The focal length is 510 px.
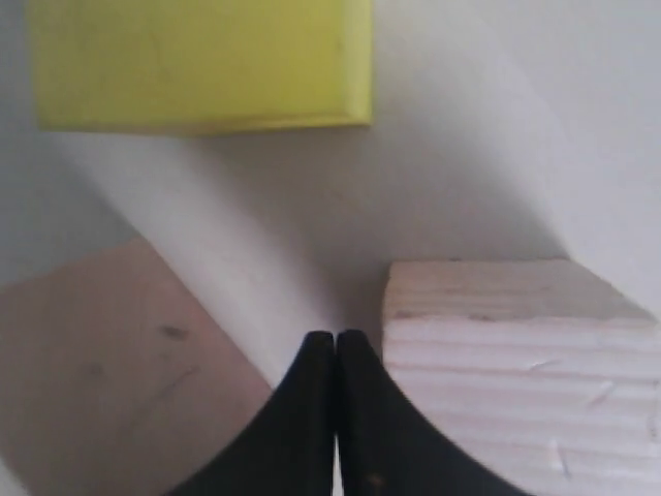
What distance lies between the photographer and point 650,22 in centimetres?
13.1

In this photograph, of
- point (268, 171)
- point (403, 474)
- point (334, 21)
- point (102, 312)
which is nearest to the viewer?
point (403, 474)

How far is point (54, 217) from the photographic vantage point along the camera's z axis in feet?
0.544

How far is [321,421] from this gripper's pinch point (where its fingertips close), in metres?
0.041

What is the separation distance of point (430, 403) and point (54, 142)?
138mm

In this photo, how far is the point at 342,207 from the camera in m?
0.150

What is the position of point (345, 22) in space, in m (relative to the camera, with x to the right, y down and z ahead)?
(0.003, -0.036, 0.089)

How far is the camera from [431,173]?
0.145 meters

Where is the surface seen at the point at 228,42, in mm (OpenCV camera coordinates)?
(-17, -31, 86)

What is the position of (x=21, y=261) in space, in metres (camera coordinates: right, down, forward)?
(-0.102, 0.011, 0.170)

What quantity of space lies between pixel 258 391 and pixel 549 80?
0.122 metres

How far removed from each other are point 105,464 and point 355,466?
0.202 feet

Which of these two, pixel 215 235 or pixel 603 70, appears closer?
pixel 603 70

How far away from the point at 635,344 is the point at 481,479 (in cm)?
4.9

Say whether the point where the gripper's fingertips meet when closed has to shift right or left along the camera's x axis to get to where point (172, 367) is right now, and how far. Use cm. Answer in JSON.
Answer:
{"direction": "left", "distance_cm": 4.3}

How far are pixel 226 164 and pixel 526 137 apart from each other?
8.6 cm

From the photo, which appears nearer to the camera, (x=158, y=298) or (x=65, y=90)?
(x=65, y=90)

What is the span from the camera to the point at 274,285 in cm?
15.7

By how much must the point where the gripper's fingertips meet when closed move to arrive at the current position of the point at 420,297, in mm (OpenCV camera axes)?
(19, -18, -5)

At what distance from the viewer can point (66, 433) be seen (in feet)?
0.343

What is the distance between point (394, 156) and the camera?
146 millimetres

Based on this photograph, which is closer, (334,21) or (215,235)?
(334,21)

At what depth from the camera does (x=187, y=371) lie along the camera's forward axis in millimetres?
138

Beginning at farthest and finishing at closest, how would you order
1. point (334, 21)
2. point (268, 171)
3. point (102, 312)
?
point (268, 171) → point (102, 312) → point (334, 21)

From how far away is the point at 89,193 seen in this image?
0.534 feet

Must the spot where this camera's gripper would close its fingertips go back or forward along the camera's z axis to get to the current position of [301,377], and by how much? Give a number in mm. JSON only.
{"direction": "back", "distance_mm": 28}
